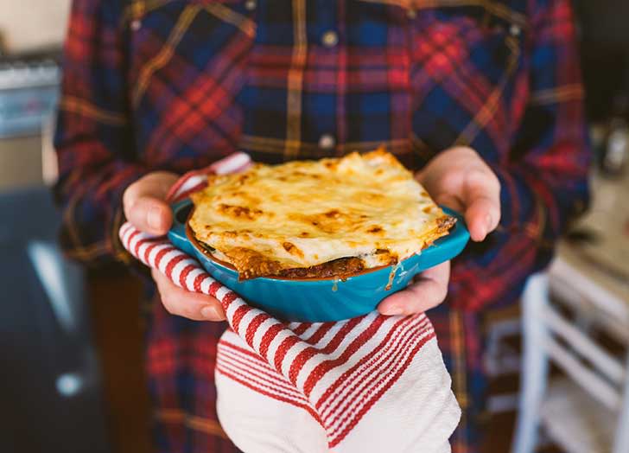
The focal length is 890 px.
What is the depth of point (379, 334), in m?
0.619
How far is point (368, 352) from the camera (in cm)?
59.6
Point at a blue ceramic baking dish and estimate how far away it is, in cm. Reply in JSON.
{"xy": [319, 290], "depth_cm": 60.4}
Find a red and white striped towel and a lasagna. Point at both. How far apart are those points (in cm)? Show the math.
Red and white striped towel: at (314, 366), depth ≈ 57.4 cm
Lasagna: at (315, 217), depth ≈ 67.3 cm
Offset in the image plane ≈ 9.7 cm
Depth offset = 67.3 - 57.4 = 9.9 cm
Total distance = sqrt(offset in the image plane^2 + depth offset^2) = sqrt(9.7^2 + 9.9^2) = 13.9 cm
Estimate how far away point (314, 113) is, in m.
0.969
